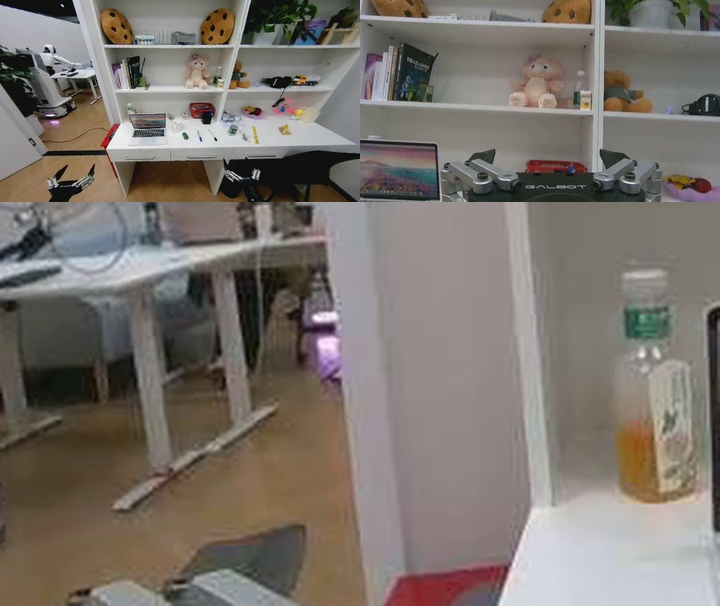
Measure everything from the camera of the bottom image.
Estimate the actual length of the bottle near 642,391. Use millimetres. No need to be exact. 206 mm
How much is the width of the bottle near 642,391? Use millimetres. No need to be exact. 67 mm
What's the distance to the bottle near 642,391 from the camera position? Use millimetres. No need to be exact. 897 mm
